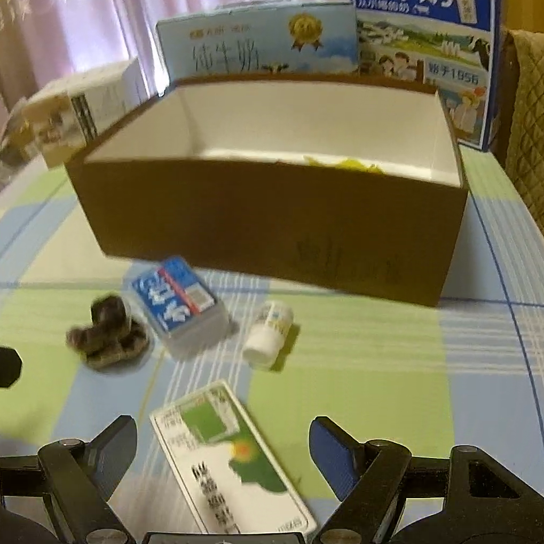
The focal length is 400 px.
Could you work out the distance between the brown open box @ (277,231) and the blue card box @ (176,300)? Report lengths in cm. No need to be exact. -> Somewhere around 10 cm.
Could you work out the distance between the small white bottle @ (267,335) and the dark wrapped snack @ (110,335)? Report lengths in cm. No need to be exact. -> Somewhere around 12 cm.
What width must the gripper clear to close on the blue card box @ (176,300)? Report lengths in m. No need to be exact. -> Probably around 0.05 m.
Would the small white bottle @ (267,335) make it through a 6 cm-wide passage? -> Yes.
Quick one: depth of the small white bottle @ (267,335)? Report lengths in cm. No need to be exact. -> 29 cm or so.
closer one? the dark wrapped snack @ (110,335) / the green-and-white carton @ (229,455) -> The green-and-white carton is the nearer one.
